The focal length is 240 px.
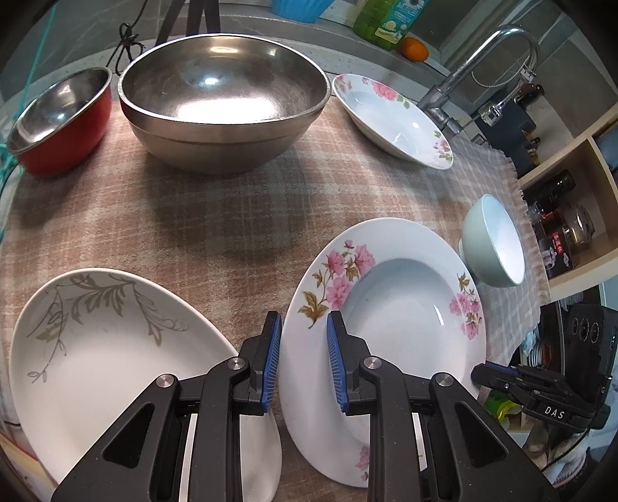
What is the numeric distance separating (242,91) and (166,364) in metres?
0.209

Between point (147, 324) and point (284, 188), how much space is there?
0.134m

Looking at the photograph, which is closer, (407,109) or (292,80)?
(292,80)

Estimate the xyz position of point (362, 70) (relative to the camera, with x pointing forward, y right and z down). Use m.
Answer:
(0.349, 0.112, -0.365)

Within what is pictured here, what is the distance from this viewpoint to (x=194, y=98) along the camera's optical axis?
0.478 ft

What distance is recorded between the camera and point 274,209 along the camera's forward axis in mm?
165

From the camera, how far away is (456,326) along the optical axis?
0.173 m

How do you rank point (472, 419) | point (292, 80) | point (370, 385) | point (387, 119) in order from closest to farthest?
point (472, 419) → point (370, 385) → point (292, 80) → point (387, 119)

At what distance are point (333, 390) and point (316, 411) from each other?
15 mm

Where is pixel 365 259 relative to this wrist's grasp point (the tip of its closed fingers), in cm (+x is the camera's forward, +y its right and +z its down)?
(1.8, 3.9, -3.3)

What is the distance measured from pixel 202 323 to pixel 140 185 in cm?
11.4

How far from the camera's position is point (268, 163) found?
0.585 feet

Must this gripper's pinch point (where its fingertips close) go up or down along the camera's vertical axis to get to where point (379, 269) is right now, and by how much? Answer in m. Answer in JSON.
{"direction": "up", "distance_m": 0.026}

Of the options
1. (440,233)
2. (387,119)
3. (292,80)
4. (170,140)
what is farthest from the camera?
(387,119)

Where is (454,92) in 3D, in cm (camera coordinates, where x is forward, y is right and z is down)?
(42.7, 40.2, -44.3)

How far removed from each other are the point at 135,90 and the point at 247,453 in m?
0.236

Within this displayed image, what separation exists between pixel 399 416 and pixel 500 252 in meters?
0.288

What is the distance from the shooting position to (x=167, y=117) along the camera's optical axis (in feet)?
0.265

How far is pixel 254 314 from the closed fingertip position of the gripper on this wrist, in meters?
0.031

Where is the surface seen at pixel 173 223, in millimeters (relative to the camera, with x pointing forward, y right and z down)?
(137, -86, -22)

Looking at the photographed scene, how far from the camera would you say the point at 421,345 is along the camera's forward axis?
0.539 ft

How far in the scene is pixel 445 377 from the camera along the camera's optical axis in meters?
0.065

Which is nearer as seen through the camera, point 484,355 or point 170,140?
point 170,140

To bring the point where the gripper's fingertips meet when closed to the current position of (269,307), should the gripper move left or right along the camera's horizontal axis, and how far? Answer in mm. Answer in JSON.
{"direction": "left", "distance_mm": 22}

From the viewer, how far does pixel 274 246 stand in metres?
0.157

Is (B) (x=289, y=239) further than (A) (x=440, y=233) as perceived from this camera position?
No

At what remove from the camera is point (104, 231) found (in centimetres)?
11.7
